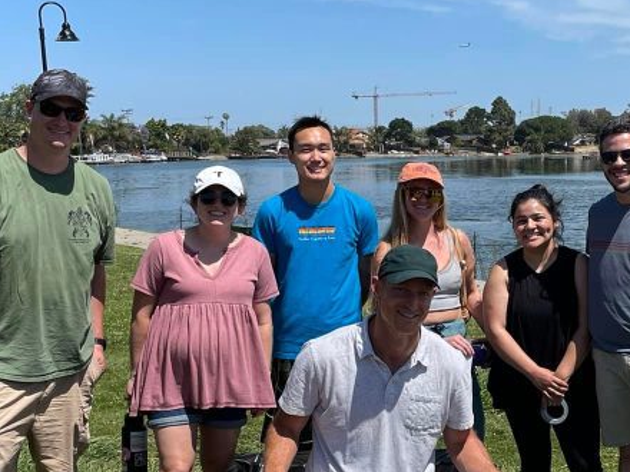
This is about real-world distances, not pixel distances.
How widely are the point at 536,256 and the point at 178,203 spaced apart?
1921 inches

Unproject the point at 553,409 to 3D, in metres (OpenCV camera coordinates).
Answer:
(1.06, 0.77, 4.53)

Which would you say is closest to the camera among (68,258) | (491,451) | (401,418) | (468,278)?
(401,418)

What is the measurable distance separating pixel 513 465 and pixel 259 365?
8.50ft

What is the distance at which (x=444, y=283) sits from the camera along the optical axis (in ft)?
15.2

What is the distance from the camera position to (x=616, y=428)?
14.5 feet

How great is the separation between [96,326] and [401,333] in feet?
5.09

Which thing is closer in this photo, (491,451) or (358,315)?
(358,315)

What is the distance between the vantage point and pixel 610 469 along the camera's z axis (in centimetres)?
623

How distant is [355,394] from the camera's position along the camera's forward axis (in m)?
3.48

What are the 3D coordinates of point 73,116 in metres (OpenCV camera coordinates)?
(-0.88, -0.43, 4.14)

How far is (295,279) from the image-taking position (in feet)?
15.3

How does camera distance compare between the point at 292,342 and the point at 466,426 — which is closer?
the point at 466,426

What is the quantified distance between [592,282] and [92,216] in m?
2.07

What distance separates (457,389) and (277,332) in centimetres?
136

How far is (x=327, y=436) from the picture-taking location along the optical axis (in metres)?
3.57

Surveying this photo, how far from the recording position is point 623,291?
4.27m

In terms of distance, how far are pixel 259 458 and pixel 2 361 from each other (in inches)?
40.8

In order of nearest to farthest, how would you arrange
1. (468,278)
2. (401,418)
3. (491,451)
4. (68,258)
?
(401,418)
(68,258)
(468,278)
(491,451)

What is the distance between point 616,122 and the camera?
4.47m

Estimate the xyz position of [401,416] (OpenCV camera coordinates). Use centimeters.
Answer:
(29, 61, 350)

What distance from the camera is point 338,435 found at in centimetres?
354
